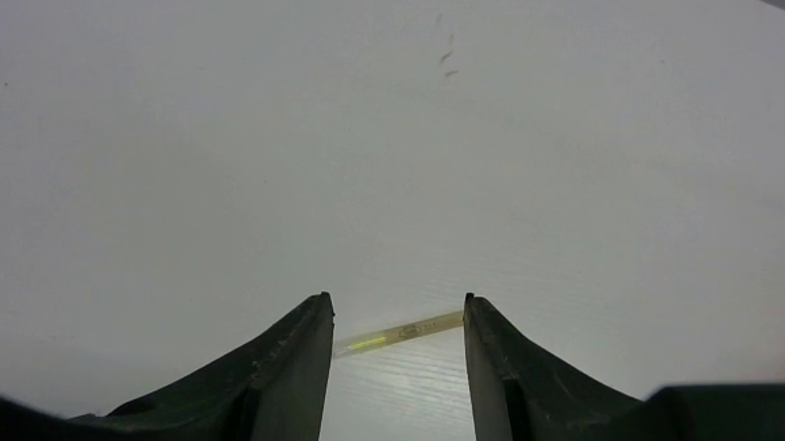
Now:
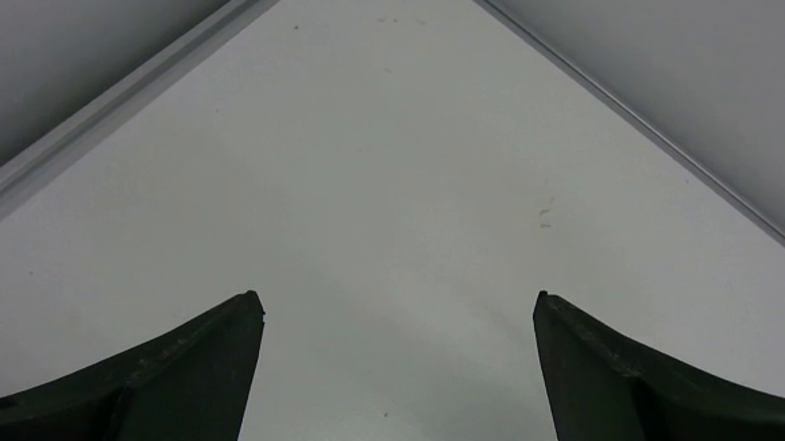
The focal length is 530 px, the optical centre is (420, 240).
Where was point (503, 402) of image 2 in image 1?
[452, 290]
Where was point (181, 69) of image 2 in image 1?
out of view
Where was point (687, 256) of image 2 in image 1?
[626, 48]
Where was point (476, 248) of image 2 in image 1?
[375, 131]
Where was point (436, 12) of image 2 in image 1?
out of view
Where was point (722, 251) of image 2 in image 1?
[667, 26]
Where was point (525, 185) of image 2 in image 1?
[413, 33]
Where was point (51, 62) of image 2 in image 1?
out of view
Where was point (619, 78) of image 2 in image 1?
out of view
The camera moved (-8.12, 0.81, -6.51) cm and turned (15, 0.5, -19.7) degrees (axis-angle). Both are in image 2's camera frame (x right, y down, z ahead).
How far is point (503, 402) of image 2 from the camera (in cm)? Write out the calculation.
In image 1: (452, 290)
Lens distortion: small
With the camera's turn undone = (452, 290) rotated by (-15, -0.5, 19.7) degrees = (405, 442)
Shift in x = 405 - 503 = -98 px
Pixels from centre = 405 - 420 = -15 px
Depth = (focal length · move right - pixels from centre · move ahead) / shift = (530 · (-8.12) - (-15) · (-6.51)) / (-98) = (-4303.6 - 97.65) / (-98) = -4401.25 / (-98) = 44.9 cm
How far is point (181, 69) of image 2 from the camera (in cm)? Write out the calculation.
In image 1: out of view, so can't triangulate
Depth ≈ 46.3 cm
